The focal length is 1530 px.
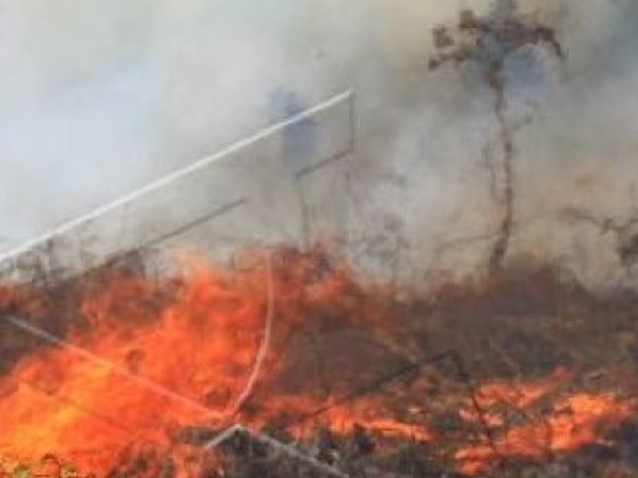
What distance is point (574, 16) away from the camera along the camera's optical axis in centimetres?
1269

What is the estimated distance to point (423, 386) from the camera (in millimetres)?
9183

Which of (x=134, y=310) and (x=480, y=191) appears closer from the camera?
(x=134, y=310)

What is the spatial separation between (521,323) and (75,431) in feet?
13.1

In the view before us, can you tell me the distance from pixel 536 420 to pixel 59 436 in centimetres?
257

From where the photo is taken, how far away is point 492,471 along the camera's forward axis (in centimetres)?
771

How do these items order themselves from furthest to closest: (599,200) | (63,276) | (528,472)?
(599,200) → (63,276) → (528,472)

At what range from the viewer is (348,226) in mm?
12337

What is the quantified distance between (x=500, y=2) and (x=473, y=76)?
2.09ft

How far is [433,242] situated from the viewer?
40.7ft

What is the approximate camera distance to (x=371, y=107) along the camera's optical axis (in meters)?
12.7

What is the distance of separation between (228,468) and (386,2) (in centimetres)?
566

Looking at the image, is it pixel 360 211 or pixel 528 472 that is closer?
pixel 528 472

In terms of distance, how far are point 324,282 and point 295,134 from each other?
3.21 m

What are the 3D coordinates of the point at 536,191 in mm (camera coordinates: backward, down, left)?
(-12785, -376, -1729)

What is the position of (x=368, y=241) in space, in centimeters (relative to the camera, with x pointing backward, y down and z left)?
(-1215, 2, -38)

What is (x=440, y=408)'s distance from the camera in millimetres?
8802

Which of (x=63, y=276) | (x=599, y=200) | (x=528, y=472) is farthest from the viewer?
(x=599, y=200)

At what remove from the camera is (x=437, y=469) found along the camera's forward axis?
7.76 meters

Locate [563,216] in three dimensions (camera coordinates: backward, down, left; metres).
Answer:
(-12.53, -0.17, -1.91)

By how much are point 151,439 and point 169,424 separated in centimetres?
15

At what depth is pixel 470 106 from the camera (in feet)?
41.9

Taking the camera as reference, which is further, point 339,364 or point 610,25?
point 610,25
